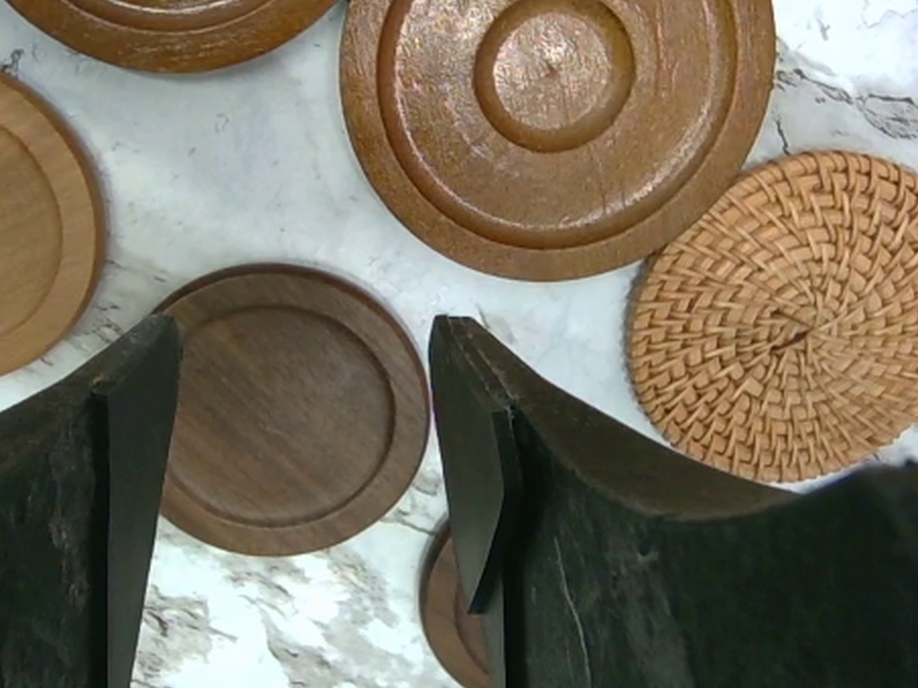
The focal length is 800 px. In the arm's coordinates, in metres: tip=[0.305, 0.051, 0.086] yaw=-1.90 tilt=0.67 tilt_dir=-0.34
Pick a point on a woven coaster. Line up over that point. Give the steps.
Woven coaster: pixel (805, 319)
Going straight down, the gripper lands at: (308, 241)
Error right in the image ≈ 0.138 m
Error up in the image ≈ -0.023 m
Image right, in the arm's axes = (cos(yaw), sin(yaw)) = (cos(-1.90), sin(-1.90)) = (-0.323, -0.946)
Image up, in the arm's axes = (-sin(yaw), cos(yaw)) = (0.946, -0.323)
Move = error right · image right + error up · image up = 0.138 · (-0.323, -0.946) + (-0.023) · (0.946, -0.323) = (-0.066, -0.123) m
New position = tip + move = (0.305, 0.051) + (-0.066, -0.123) = (0.239, -0.072) m
Length of the move = √((-0.066)² + (-0.123)²) = 0.140 m
Lined up already (within 0.02 m)? 0.140 ≥ 0.02, so no
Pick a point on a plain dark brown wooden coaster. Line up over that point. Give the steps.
Plain dark brown wooden coaster: pixel (299, 441)
Going straight down, the gripper lands at: (308, 241)
Error right in the image ≈ -0.003 m
Error up in the image ≈ -0.058 m
Image right, in the arm's axes = (cos(yaw), sin(yaw)) = (cos(-1.90), sin(-1.90)) = (-0.323, -0.946)
Image up, in the arm's axes = (-sin(yaw), cos(yaw)) = (0.946, -0.323)
Move = error right · image right + error up · image up = -0.003 · (-0.323, -0.946) + (-0.058) · (0.946, -0.323) = (-0.054, 0.022) m
New position = tip + move = (0.305, 0.051) + (-0.054, 0.022) = (0.251, 0.073) m
Length of the move = √((-0.054)² + 0.022²) = 0.058 m
Lined up already (within 0.02 m)? 0.058 ≥ 0.02, so no
